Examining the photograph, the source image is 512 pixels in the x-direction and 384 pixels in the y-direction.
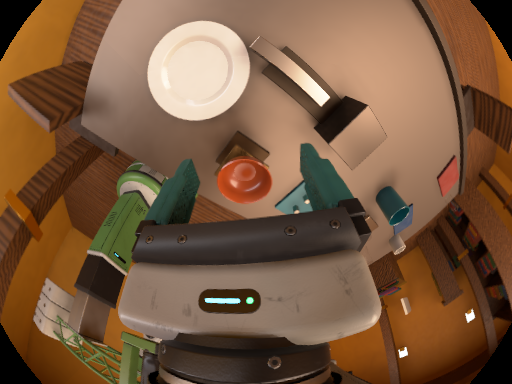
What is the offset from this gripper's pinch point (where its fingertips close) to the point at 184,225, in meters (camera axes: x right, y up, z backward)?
(-0.023, -0.040, 0.081)

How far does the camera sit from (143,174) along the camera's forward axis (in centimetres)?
79.4

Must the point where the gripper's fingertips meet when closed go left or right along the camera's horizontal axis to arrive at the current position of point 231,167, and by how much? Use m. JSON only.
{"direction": "left", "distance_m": 0.043}

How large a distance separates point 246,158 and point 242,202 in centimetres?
10.6

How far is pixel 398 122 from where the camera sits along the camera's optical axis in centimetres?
36.0

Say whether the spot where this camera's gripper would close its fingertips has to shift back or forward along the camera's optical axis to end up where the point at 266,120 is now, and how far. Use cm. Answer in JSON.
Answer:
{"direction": "forward", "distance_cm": 22.8}

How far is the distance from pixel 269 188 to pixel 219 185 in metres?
0.102

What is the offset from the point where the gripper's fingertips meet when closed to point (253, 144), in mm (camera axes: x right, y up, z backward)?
(2, 88, -252)

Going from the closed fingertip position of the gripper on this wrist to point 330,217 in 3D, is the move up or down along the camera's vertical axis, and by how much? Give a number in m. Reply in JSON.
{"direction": "down", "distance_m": 0.035}

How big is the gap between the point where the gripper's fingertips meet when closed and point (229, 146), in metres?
0.272

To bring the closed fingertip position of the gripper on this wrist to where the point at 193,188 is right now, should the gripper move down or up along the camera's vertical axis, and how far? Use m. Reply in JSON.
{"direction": "down", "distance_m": 0.022}

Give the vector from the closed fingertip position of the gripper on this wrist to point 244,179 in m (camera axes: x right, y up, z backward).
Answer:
(-0.017, 0.003, -0.234)

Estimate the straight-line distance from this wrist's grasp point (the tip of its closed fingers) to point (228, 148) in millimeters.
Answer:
275

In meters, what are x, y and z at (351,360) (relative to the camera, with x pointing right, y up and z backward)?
(2.394, -4.225, -2.355)

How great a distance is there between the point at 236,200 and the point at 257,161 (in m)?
0.105

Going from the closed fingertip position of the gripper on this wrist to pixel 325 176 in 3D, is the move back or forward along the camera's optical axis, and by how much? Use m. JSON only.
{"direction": "back", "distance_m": 0.052}

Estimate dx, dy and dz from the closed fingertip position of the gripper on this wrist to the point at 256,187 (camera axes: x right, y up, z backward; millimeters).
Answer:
(9, -15, -235)

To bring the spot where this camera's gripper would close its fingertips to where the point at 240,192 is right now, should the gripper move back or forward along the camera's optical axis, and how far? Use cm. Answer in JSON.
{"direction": "forward", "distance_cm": 23.7}

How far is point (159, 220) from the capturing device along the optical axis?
89mm

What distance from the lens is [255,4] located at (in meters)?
0.201
